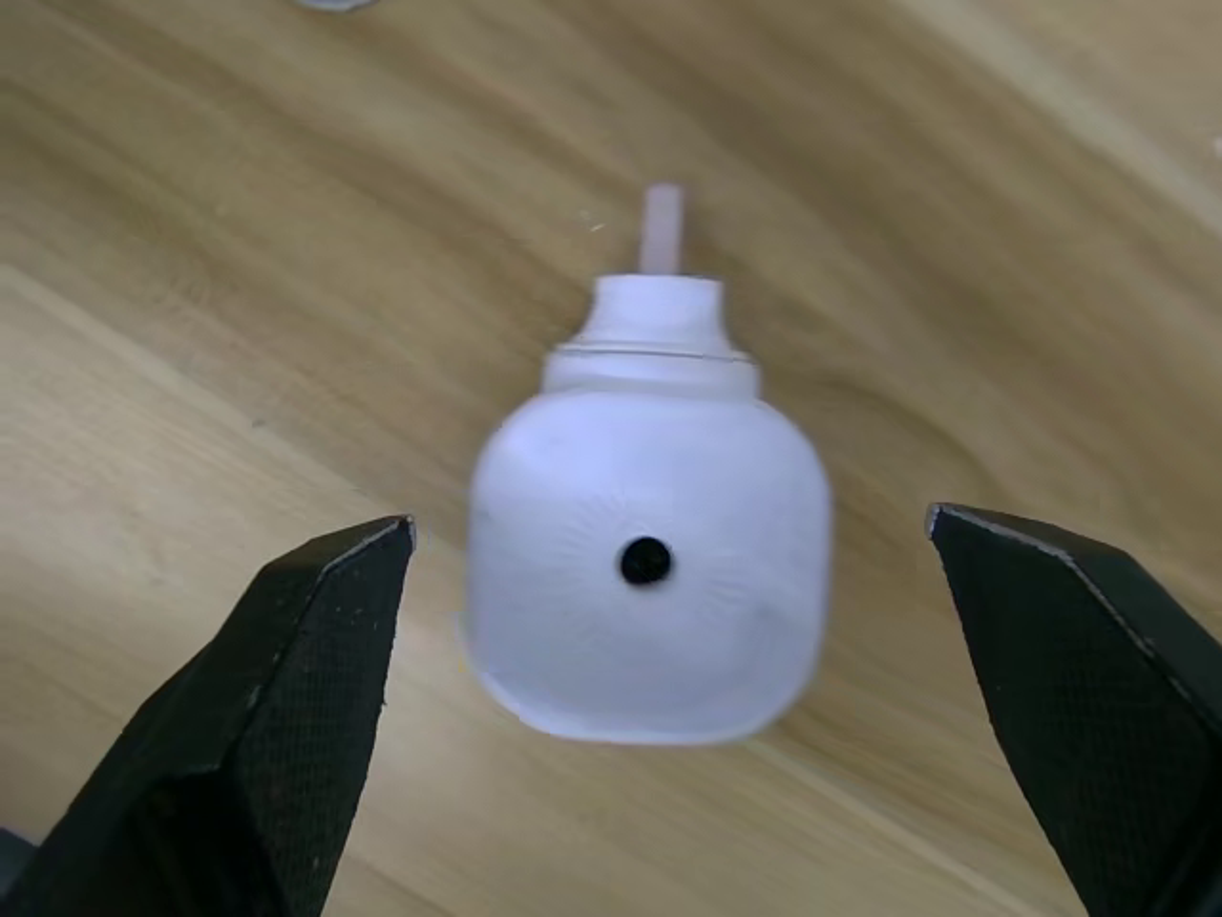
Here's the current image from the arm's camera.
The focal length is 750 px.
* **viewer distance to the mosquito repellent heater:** 10.5 cm
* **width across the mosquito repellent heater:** 5.0 cm
